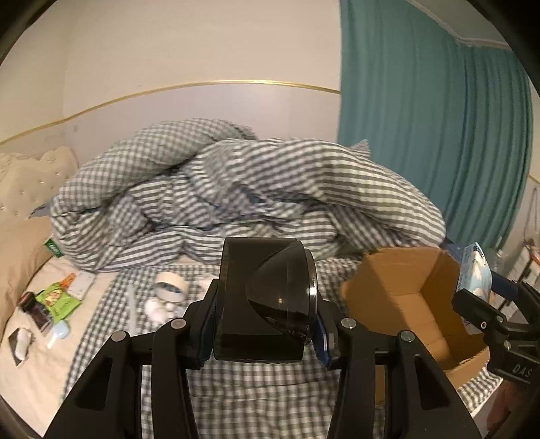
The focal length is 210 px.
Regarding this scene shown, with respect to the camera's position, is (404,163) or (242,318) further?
(404,163)

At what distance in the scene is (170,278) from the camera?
16.43 inches

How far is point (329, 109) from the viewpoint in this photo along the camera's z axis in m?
1.157

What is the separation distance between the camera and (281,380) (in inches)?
11.76

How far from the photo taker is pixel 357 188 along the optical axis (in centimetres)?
40.6

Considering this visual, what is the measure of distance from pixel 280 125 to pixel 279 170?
0.936 meters

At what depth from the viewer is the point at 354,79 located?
1.070 metres

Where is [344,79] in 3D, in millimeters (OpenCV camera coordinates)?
(568, -1043, 1068)

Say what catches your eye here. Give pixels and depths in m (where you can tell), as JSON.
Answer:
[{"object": "dark smoked plastic box", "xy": [263, 297], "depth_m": 0.090}, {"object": "beige pillow", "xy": [20, 257]}, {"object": "tape roll", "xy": [170, 287]}, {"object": "teal curtain", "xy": [439, 135]}, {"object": "cardboard box", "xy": [402, 297], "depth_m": 0.433}, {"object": "heaped grey checked duvet", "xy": [243, 199], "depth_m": 0.493}]

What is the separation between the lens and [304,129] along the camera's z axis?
1.230 metres

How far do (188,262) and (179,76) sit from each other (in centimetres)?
115.2

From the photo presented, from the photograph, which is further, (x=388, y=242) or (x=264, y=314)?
(x=388, y=242)

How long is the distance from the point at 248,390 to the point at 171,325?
303mm

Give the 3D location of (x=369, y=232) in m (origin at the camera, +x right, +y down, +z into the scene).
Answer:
(0.257, 0.002, 0.453)

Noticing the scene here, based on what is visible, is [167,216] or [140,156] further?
[167,216]

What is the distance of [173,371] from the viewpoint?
0.050 m

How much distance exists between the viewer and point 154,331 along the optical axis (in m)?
0.367

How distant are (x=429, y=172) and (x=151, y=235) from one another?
2310 mm
